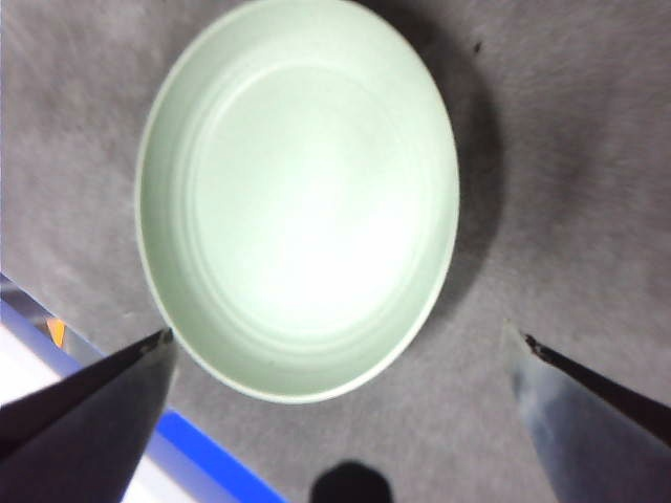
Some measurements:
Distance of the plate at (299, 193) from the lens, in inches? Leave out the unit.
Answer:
9.8
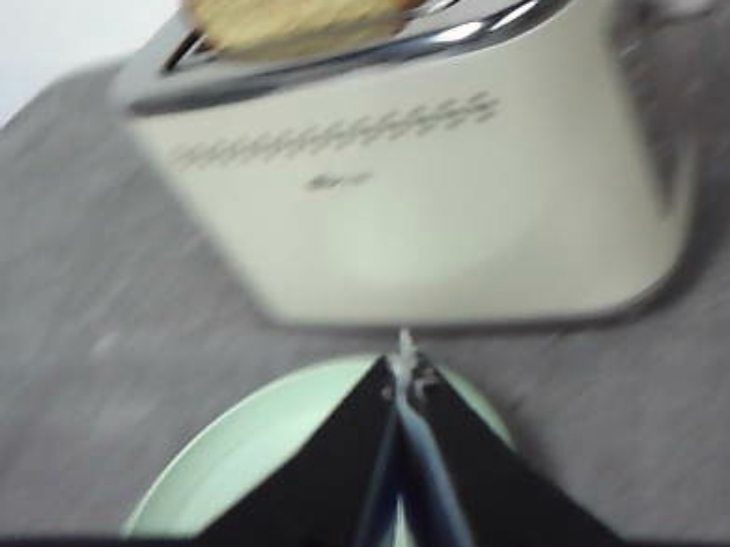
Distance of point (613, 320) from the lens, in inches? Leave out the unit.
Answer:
16.1
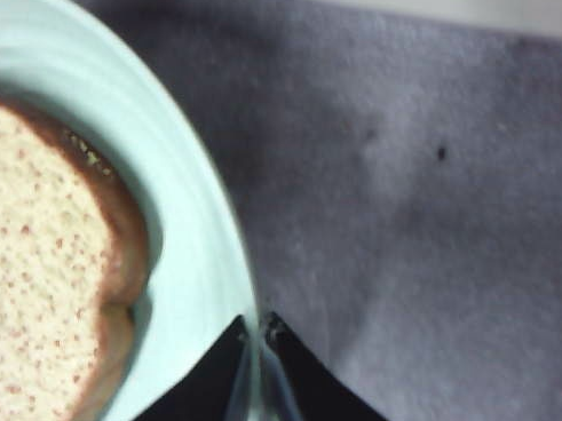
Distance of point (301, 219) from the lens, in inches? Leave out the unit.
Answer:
7.2
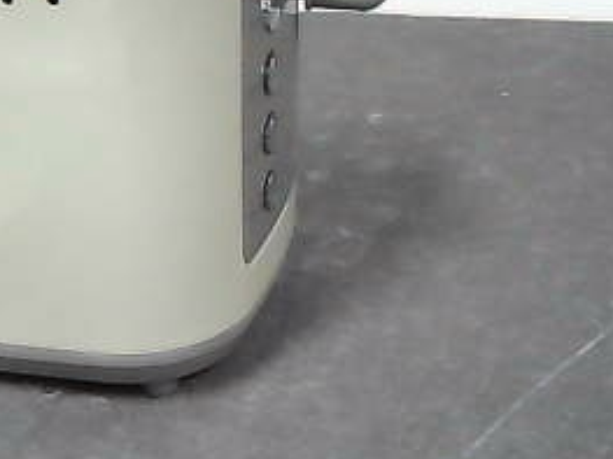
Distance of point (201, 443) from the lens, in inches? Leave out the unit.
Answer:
13.3
